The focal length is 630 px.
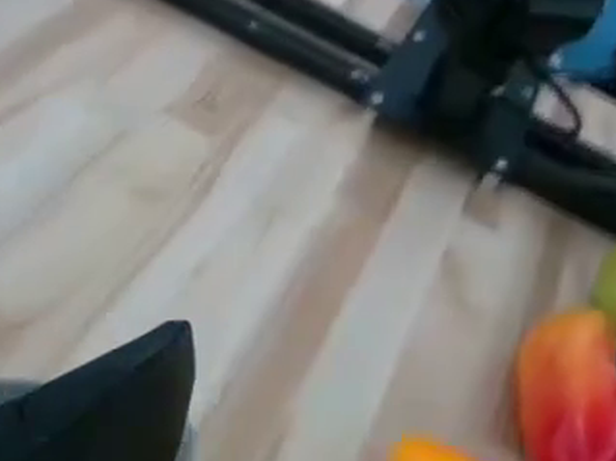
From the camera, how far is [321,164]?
45.0 centimetres

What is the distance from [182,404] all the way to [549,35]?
1.250 ft

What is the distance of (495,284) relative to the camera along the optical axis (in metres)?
0.420

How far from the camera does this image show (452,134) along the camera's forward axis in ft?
1.548

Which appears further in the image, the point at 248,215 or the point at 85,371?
the point at 248,215

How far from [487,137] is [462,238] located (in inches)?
3.53

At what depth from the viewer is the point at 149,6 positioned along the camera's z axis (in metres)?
0.512

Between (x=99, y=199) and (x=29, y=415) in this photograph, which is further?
(x=99, y=199)

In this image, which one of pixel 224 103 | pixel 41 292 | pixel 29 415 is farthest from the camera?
pixel 224 103

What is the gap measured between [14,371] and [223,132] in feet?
0.688

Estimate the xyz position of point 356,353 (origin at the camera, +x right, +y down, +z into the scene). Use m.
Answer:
(0.029, 0.072, 0.364)

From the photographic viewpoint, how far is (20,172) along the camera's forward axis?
0.385 m

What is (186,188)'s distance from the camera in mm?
408

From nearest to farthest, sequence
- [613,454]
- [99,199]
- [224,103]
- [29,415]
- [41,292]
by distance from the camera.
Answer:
[29,415] < [613,454] < [41,292] < [99,199] < [224,103]

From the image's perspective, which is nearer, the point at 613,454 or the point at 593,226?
the point at 613,454

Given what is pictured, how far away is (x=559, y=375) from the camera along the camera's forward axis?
32.9cm

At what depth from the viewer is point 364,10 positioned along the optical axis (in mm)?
589

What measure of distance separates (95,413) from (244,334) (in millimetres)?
282

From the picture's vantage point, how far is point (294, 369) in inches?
13.73

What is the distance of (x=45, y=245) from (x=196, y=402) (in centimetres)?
12.4

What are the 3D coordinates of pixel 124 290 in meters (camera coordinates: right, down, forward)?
(-0.101, 0.033, 0.353)

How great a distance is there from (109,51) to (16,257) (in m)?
0.189

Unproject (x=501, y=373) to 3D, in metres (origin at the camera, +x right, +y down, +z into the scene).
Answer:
(0.120, 0.089, 0.379)
